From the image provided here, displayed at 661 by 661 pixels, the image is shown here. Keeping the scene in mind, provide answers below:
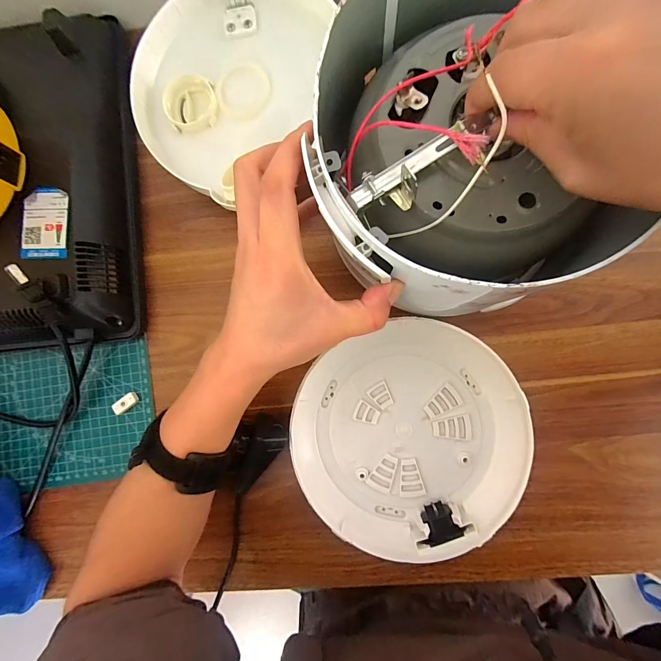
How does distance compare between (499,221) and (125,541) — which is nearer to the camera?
(499,221)

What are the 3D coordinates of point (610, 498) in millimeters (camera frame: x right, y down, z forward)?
(255, 153, 310)

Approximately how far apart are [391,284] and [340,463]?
0.20 meters

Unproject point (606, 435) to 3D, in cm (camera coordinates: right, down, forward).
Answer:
(25.5, 9.7, 31.5)

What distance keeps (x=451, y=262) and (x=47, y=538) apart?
0.47 metres

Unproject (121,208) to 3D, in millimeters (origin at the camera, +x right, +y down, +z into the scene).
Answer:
(-215, -125, 349)

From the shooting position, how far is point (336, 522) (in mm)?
299

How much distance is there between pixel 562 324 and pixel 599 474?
0.462 feet

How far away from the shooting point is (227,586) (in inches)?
13.14

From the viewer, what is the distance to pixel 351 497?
0.32 meters

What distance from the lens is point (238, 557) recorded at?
334 millimetres

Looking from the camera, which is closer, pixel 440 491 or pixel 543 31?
pixel 543 31

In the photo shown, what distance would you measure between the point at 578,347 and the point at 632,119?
0.25 m

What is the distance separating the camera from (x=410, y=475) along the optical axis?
316 millimetres

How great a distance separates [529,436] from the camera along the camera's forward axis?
0.29m

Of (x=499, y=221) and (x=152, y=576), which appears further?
(x=152, y=576)

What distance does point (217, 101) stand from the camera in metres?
0.33

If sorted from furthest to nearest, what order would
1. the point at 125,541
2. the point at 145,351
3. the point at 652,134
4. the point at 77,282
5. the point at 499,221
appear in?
the point at 145,351, the point at 77,282, the point at 125,541, the point at 499,221, the point at 652,134

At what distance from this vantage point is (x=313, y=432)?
1.061 feet

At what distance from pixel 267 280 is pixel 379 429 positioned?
0.632ft

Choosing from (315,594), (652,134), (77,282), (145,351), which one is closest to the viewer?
(652,134)

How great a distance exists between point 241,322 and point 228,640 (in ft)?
0.82

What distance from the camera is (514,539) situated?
0.32 metres
